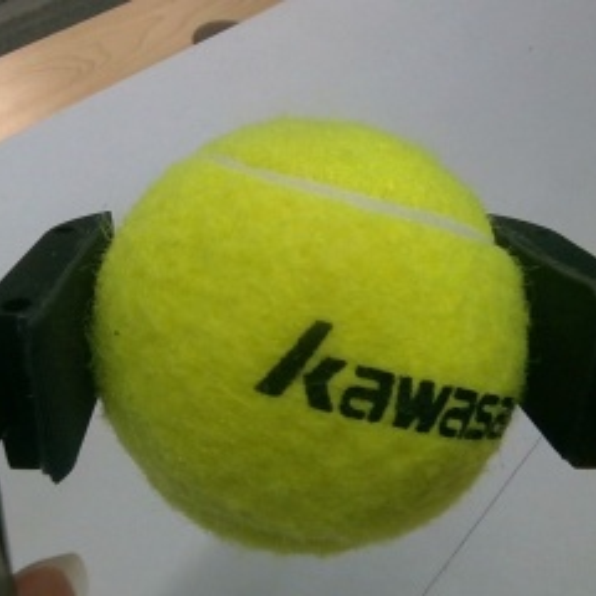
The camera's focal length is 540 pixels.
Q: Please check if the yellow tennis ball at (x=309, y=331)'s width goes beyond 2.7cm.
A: Yes.
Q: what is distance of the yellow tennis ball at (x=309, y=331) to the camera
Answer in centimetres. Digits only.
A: 7
